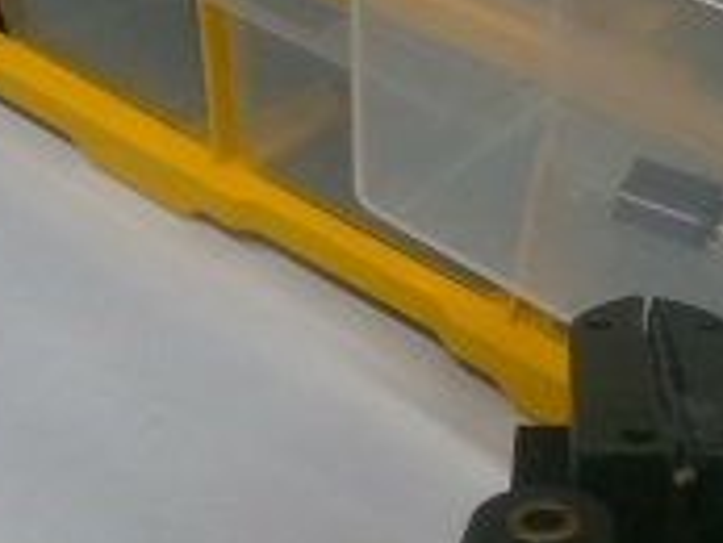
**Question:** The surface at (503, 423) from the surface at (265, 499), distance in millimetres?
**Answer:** about 74 mm

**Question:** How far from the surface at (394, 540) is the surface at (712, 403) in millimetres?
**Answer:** about 178 mm

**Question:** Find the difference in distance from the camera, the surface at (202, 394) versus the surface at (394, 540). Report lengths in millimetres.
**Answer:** about 39 mm

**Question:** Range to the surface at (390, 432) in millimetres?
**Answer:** about 277 mm

